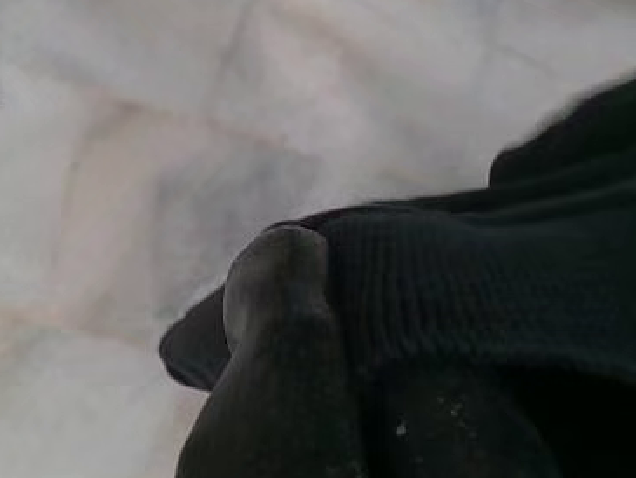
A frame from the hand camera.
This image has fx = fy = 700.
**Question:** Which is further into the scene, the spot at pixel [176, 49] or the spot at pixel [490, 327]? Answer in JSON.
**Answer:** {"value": "spot at pixel [176, 49]"}

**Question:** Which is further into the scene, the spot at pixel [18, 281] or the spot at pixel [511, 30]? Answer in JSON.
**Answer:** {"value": "spot at pixel [511, 30]"}

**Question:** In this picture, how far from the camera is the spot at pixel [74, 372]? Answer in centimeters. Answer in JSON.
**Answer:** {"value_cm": 68.7}

